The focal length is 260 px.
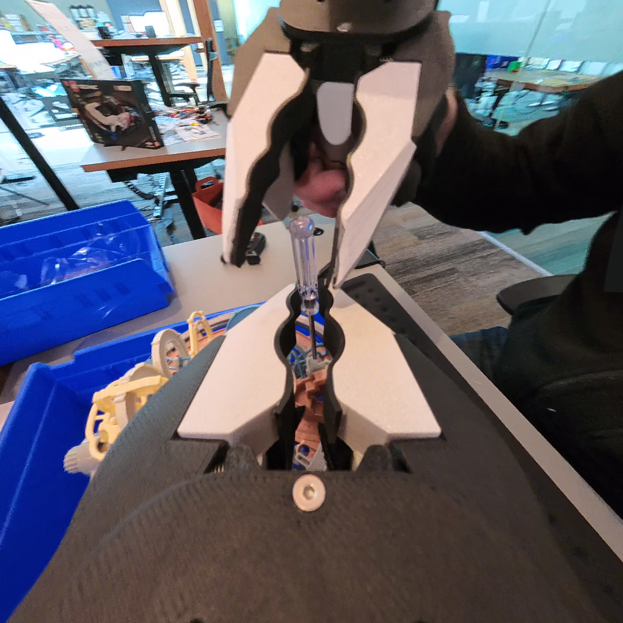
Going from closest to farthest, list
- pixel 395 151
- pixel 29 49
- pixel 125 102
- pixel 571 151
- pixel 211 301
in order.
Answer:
pixel 395 151
pixel 571 151
pixel 211 301
pixel 125 102
pixel 29 49

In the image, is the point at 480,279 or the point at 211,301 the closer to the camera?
the point at 211,301

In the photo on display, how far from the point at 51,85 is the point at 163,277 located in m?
6.101

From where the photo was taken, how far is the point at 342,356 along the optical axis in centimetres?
8.5

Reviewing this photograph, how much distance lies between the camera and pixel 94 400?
14.7cm

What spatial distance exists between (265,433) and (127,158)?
1.633 m

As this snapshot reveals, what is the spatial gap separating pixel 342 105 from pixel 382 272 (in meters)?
0.354

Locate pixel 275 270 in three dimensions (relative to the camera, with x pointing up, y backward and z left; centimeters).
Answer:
(7.6, -48.6, 6.7)

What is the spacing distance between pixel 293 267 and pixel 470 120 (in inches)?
12.77

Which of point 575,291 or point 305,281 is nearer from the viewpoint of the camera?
point 305,281

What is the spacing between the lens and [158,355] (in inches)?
7.40

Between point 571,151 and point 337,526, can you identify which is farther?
point 571,151

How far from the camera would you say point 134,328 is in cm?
39.9

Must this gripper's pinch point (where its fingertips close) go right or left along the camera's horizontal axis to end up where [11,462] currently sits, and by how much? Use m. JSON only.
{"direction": "left", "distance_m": 0.226}

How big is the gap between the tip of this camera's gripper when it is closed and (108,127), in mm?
1793

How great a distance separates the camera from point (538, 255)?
1736 mm

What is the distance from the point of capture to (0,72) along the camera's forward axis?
3619 millimetres

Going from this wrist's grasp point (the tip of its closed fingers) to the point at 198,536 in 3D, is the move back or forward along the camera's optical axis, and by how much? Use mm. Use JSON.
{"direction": "back", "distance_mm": 108}

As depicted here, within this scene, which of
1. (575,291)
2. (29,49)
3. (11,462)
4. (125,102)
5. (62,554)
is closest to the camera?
(62,554)

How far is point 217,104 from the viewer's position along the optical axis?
6.238ft

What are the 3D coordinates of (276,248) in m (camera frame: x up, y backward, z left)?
(0.130, -0.537, 0.071)

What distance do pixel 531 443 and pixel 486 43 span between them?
7.934ft

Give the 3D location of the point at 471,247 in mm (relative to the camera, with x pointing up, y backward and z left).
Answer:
(449, -1824, -1115)

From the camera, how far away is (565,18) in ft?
4.115

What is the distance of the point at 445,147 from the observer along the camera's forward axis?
0.795 ft

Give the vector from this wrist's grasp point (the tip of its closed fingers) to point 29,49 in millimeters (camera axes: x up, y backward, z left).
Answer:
(3645, -3500, 3941)

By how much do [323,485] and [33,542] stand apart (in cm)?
28.8
